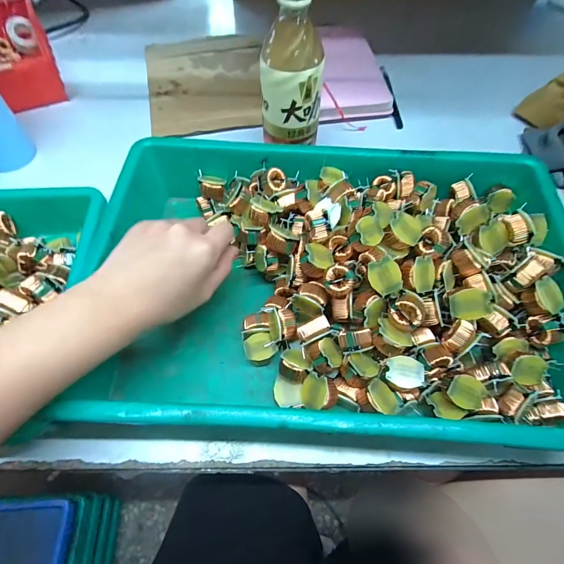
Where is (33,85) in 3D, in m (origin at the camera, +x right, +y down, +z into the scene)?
(-0.359, -0.281, 0.486)

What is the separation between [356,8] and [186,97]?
44.0cm

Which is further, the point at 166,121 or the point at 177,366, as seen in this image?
the point at 166,121

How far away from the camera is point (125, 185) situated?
33.2cm

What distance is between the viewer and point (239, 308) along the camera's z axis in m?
0.338

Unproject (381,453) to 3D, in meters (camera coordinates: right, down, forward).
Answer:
(0.087, 0.150, 0.272)

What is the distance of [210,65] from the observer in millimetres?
559

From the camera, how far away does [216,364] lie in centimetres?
30.6

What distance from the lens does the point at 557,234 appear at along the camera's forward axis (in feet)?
0.996

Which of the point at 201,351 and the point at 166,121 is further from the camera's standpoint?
the point at 166,121

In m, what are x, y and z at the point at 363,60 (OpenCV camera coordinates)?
(0.130, -0.349, 0.536)

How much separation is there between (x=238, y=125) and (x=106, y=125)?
0.216 meters

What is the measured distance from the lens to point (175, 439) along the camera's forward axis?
278 mm

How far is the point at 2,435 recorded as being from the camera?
181mm

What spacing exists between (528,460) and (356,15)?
823mm

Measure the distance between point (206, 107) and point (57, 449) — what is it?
47.5 centimetres

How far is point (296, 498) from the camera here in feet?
1.311

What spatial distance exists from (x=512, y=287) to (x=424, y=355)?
0.103 m

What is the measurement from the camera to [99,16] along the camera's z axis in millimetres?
649

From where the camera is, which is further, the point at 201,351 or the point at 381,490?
the point at 381,490

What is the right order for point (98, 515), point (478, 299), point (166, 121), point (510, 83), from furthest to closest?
point (98, 515)
point (510, 83)
point (166, 121)
point (478, 299)

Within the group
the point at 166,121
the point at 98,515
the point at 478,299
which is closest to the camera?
the point at 478,299

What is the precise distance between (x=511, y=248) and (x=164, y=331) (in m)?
0.343
